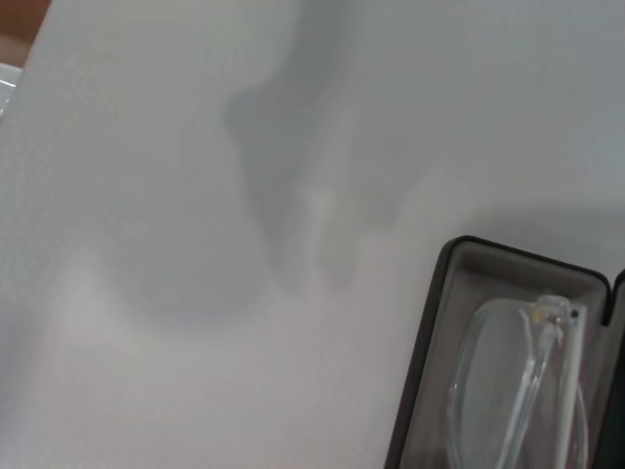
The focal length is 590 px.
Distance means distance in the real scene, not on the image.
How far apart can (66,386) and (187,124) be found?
11.8cm

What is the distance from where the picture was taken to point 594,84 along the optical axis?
277mm

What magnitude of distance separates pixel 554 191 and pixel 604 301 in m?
0.053

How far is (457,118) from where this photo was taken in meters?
0.267

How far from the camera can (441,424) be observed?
25.7 centimetres

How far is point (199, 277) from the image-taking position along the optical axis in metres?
0.249

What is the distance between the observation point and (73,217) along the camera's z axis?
24.5 centimetres

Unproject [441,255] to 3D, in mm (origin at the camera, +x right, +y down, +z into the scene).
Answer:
(54, 8, 261)

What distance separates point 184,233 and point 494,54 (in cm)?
16.1

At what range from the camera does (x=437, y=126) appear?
266 mm

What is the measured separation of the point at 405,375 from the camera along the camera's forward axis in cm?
25.6

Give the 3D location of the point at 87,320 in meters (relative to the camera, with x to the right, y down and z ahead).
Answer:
(-0.094, 0.034, 0.242)

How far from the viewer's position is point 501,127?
0.270m

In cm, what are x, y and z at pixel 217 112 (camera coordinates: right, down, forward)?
(-4.4, -5.3, 25.5)

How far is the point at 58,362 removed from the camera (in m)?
0.240

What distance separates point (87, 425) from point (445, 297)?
158mm

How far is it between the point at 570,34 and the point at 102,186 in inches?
8.73

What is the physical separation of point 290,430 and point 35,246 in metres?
0.129
